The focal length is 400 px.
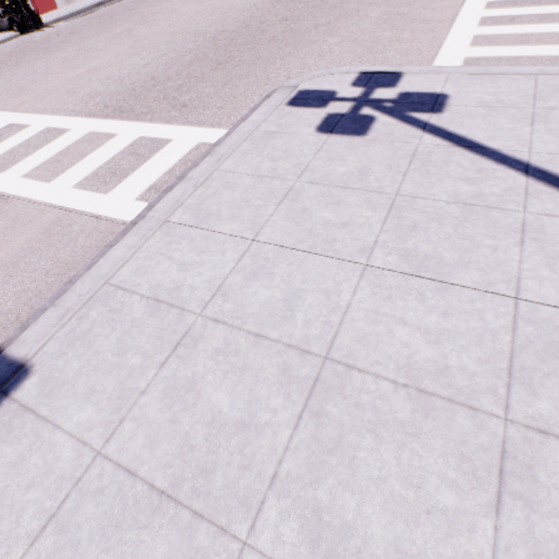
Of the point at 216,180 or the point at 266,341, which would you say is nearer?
the point at 266,341

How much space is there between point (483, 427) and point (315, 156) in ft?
12.9

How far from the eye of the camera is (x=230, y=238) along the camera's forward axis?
14.9ft

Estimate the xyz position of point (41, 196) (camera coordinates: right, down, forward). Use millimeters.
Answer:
(-3968, -1384, 6192)

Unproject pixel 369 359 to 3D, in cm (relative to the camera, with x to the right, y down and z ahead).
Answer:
(70, 63, 330)

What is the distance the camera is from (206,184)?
5.40 metres

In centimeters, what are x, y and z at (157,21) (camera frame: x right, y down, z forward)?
(-486, -1025, 1493)

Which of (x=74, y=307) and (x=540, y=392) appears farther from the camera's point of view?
(x=74, y=307)

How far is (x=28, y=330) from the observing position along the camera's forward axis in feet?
12.4

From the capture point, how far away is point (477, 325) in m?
3.45

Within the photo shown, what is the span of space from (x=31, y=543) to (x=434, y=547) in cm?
249

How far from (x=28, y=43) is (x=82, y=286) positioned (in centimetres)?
1767

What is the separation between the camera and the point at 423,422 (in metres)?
2.93

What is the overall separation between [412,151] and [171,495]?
4829 millimetres

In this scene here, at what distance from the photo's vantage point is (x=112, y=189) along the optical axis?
611 cm

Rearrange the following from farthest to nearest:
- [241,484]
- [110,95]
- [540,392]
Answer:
[110,95], [540,392], [241,484]

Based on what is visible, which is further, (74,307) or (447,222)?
(447,222)

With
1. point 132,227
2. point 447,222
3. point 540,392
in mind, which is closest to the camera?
point 540,392

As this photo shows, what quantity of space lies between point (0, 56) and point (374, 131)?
16607 mm

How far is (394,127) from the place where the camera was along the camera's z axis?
592 cm

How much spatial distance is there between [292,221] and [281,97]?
145 inches

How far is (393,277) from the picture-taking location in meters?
3.89

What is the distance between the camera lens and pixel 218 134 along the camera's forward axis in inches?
279
